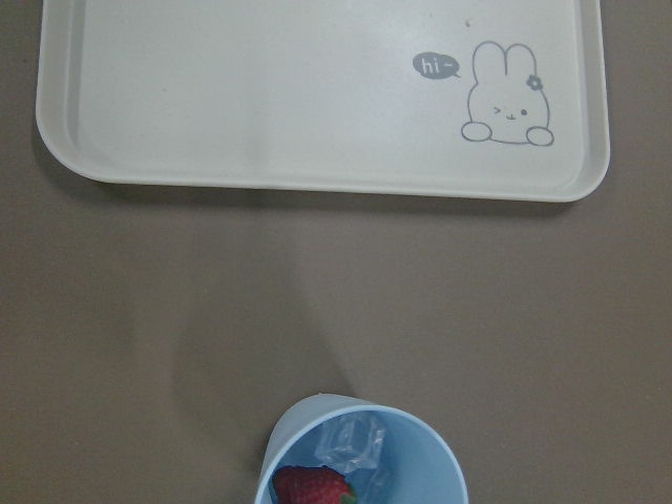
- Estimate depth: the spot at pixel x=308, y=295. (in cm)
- 25.4 centimetres
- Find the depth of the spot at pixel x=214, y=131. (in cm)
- 25.2 centimetres
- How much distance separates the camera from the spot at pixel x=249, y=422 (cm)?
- 24.1 centimetres
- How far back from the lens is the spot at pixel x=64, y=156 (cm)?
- 22.8 centimetres
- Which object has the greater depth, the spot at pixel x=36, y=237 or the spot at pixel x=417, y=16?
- The spot at pixel x=417, y=16
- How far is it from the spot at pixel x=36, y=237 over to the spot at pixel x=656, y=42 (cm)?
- 38.4 centimetres
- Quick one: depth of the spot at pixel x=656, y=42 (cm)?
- 31.6 centimetres
